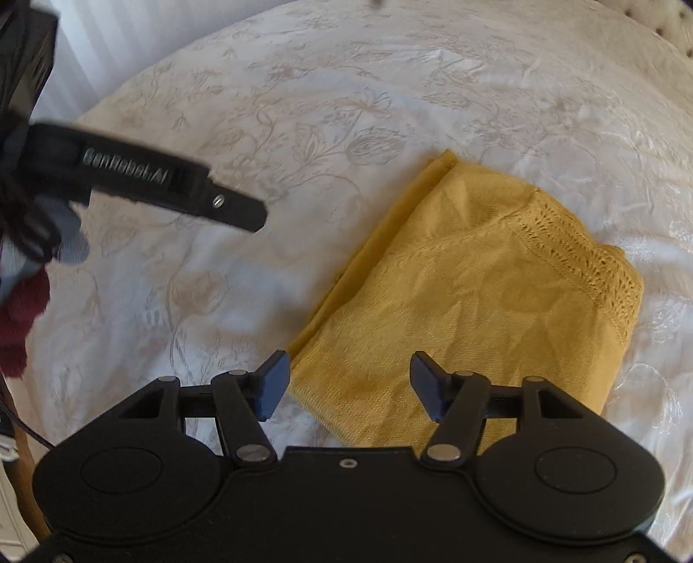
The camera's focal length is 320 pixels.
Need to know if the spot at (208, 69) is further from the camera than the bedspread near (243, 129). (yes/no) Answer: Yes.
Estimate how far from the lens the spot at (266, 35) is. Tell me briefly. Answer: 497 millimetres, roughly.
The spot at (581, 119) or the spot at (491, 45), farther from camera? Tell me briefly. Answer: I'd go with the spot at (491, 45).
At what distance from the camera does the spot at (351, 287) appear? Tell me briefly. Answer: The camera is 221 millimetres from the spot at (351, 287).
